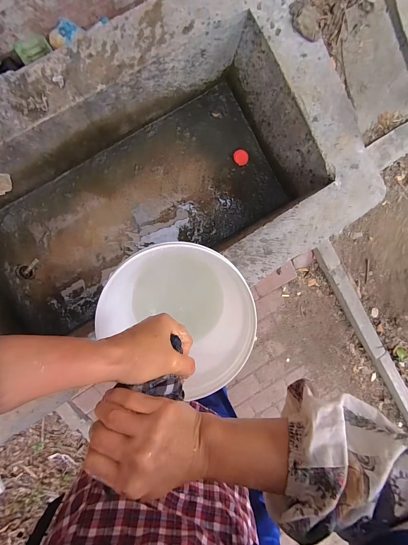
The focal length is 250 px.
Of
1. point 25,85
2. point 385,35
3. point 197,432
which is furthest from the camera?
point 385,35

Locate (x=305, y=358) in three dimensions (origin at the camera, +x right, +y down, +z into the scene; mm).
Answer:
(499, 424, 1231)

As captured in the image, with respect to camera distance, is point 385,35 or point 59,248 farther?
point 385,35

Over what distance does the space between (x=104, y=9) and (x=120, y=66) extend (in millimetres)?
381

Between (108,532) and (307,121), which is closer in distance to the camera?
(108,532)

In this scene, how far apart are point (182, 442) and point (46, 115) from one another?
2.366ft

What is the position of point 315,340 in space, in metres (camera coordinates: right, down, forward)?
(0.546, 0.335, 1.225)

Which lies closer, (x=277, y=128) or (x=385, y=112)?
(x=277, y=128)

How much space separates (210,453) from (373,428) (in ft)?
0.50

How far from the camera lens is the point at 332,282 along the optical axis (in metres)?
1.14

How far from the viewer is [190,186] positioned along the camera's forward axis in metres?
0.93

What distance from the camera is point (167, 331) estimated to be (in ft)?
0.88

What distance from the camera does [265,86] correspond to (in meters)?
0.72

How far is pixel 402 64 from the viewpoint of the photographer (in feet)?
3.58

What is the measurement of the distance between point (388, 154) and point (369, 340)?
0.86m

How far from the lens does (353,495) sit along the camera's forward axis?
0.628 feet

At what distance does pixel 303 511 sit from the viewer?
197mm

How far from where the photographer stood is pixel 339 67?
1.06 metres

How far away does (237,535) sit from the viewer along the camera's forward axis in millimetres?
426

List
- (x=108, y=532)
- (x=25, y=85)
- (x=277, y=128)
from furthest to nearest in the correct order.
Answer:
(x=277, y=128), (x=25, y=85), (x=108, y=532)

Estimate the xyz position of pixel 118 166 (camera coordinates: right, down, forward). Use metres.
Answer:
(-0.309, -0.385, 0.906)

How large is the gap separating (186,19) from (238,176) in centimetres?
45.5

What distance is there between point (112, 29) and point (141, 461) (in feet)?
2.71
